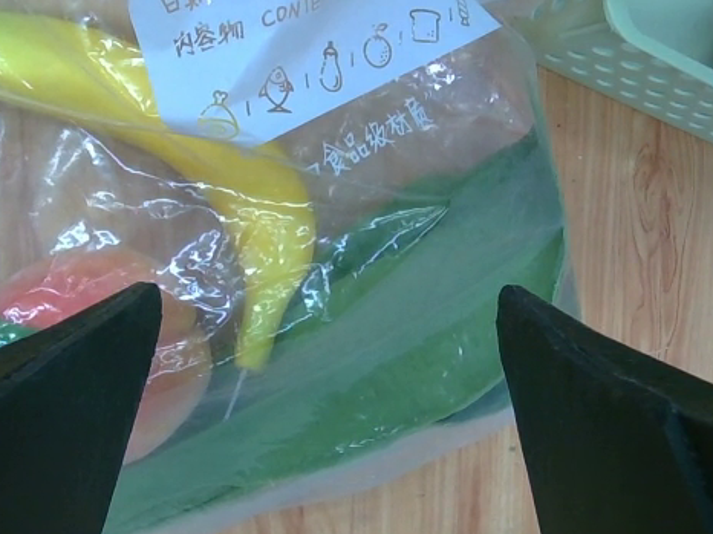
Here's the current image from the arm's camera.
Suppose the picture is rotated 180 degrees. Which side of the gripper would the yellow banana then be on, right or left?

Right

Which edge of the image, right or left, is the gripper closer to than the yellow banana is?

Right

If the camera were level and pointing due north, would the bag at <236, 84> be toward the west or east?

West

